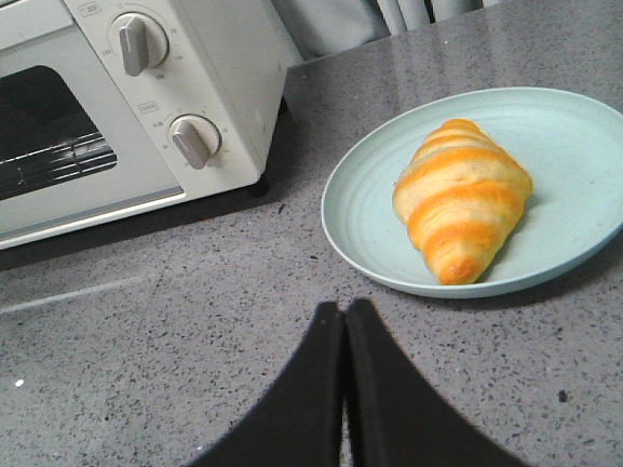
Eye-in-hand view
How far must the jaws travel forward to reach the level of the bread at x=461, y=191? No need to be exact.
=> 0.18 m
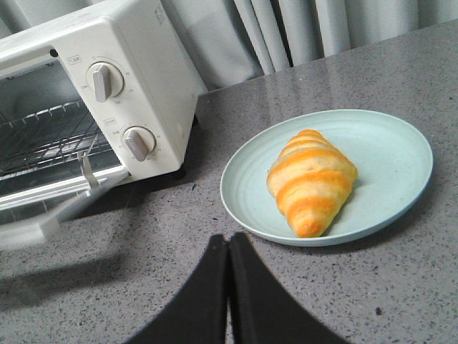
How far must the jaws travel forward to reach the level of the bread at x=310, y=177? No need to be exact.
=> 0.18 m
